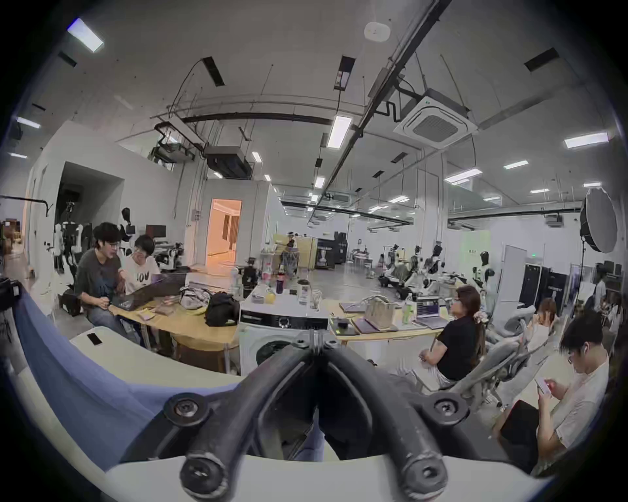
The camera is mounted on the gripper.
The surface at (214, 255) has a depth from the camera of 604.0 centimeters.
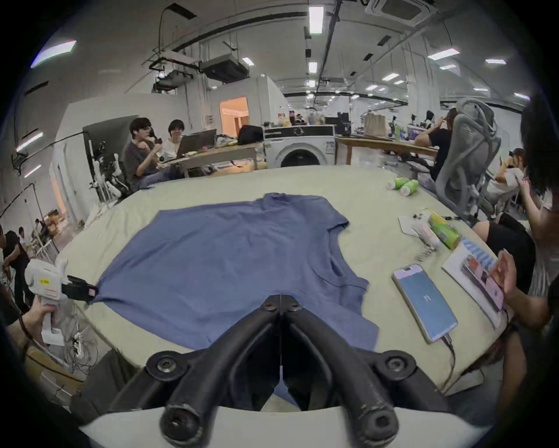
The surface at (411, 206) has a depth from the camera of 45.6 centimeters.
